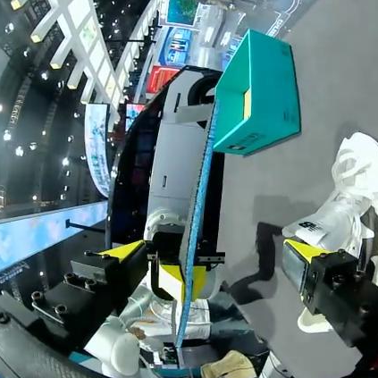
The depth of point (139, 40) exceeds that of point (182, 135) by 333 cm.
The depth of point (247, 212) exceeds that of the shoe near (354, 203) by 50 cm.
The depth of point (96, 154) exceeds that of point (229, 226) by 523 cm.
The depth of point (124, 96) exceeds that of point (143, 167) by 367 cm.
